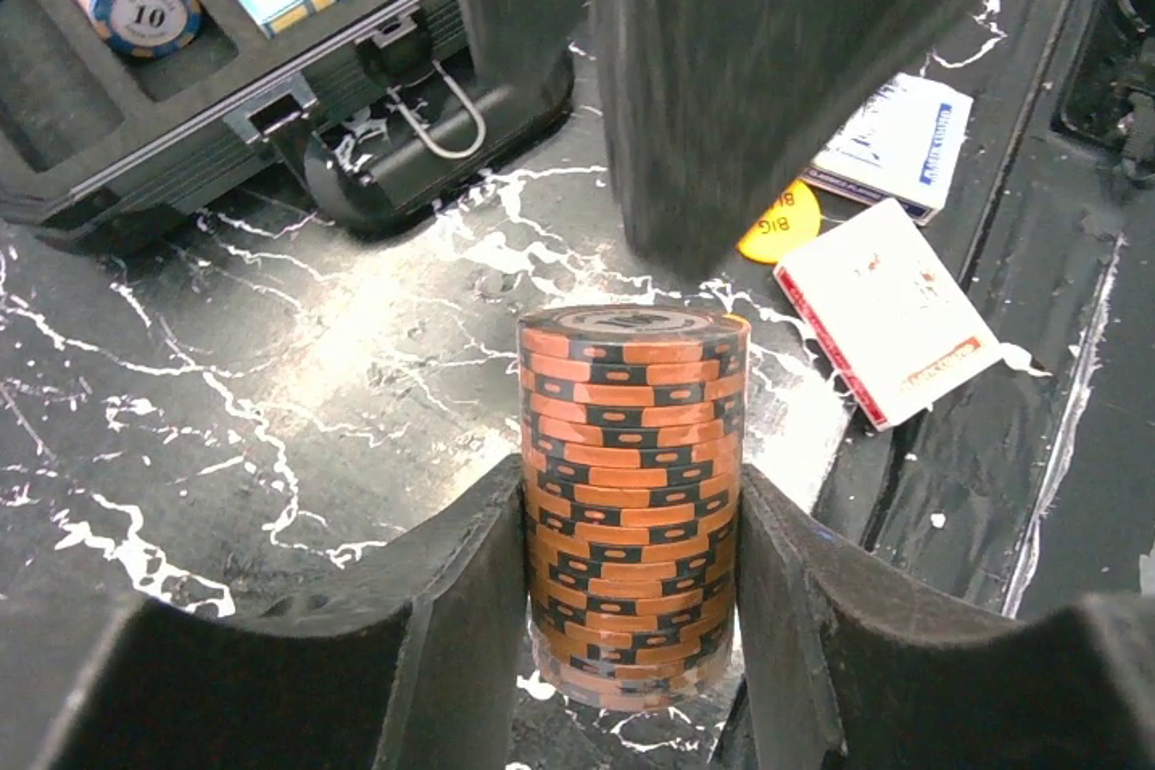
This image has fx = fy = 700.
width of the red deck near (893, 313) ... 69 mm.
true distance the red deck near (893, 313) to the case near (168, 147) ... 310 mm.
